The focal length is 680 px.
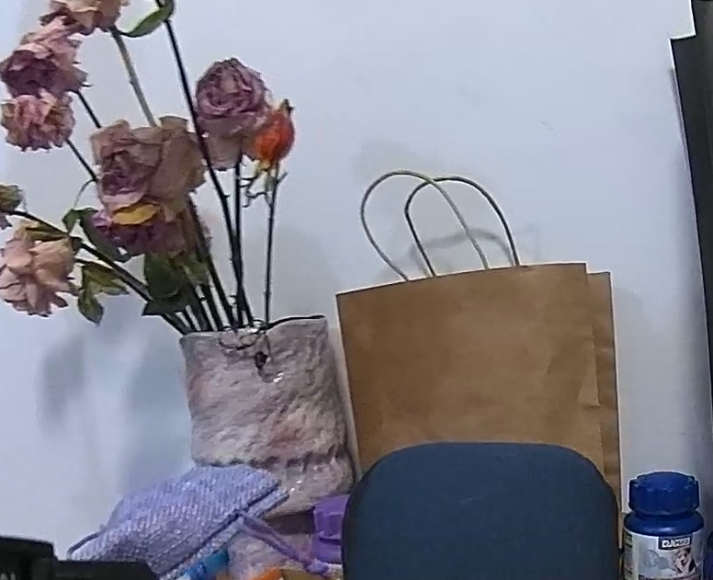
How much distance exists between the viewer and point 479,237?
55.7 cm

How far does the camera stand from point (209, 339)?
51.0 cm

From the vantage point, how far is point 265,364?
1.660ft

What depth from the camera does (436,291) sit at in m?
0.501

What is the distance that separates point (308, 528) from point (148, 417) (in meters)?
0.277

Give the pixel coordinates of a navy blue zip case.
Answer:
[481,525]

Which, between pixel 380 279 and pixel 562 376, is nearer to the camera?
pixel 562 376

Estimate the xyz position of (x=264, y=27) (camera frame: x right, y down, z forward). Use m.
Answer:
(-0.098, -0.263, 0.642)

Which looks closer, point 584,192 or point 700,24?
point 700,24

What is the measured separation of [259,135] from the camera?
0.386 metres

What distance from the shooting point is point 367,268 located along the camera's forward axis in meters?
0.598

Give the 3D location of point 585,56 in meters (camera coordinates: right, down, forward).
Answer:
(0.176, -0.200, 0.518)

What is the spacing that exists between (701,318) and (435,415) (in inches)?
8.70

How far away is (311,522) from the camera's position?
1.684 ft

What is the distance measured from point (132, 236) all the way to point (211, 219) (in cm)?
11.7

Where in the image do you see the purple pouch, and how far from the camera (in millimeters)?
(178,525), 209 millimeters

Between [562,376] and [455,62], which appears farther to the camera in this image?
[455,62]

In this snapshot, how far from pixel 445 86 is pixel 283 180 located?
16.9 cm

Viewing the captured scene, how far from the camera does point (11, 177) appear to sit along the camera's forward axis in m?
0.809
